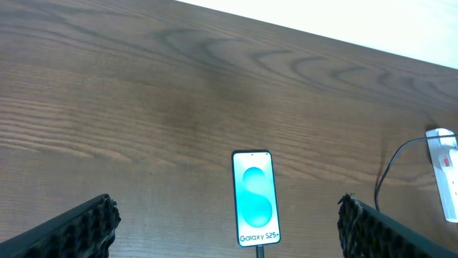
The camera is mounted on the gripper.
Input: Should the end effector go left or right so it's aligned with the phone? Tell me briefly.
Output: Confirmed: right.
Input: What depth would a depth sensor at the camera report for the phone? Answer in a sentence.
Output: It's roughly 41.2 centimetres from the lens.
